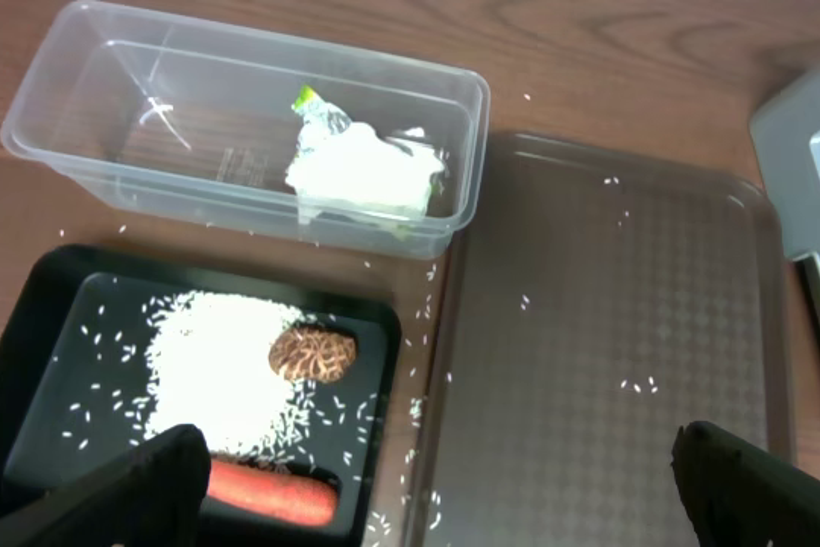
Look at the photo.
**Question:** Along the gripper's forward direction, how far do the fingertips have left to the black tray located at 17,458 (millimeters)? No need to be exact.
**Answer:** Around 179 mm.

**Question:** Fingertips: closer than 200 mm to the carrot? Write 1 for yes and 0 for no.
**Answer:** 0

**Question:** I'd like to know the vertical offset, gripper frame, from my fingers' line to the black tray located at 17,458. Report lengths in millimeters. No need to be exact.
**Answer:** Down: 195 mm.

**Question:** In which lateral direction, left or right, does the black tray located at 17,458 sit relative to the gripper?
**Answer:** Left.

